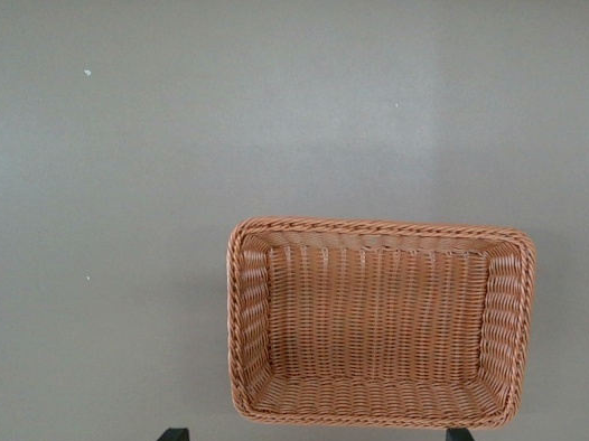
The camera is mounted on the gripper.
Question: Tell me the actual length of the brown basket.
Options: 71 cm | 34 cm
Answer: 34 cm

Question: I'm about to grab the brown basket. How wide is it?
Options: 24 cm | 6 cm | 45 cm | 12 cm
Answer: 24 cm

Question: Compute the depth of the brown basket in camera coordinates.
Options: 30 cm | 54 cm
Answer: 54 cm

